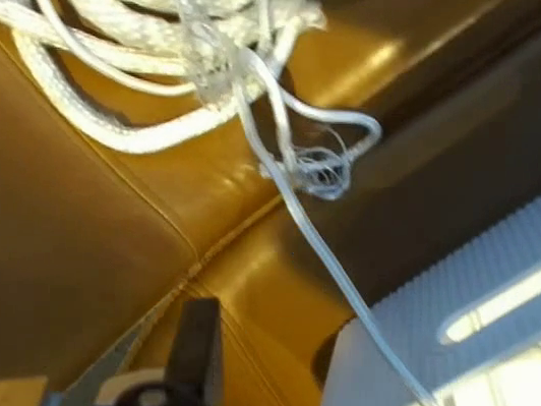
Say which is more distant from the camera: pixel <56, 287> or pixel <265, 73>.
Pixel <265, 73> is more distant.

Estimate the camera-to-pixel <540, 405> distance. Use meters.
It's roughly 0.472 m from the lens.

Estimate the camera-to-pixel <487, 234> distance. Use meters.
Its depth is about 0.431 m.

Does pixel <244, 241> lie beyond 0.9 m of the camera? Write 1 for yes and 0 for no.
0

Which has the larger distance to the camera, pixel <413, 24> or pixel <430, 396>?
The more distant is pixel <413, 24>.

